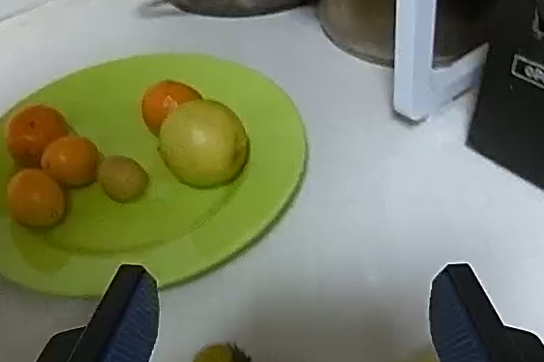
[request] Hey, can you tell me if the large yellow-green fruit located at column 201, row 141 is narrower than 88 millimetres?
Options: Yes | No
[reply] Yes
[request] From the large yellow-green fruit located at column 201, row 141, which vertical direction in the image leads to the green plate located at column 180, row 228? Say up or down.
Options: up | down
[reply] down
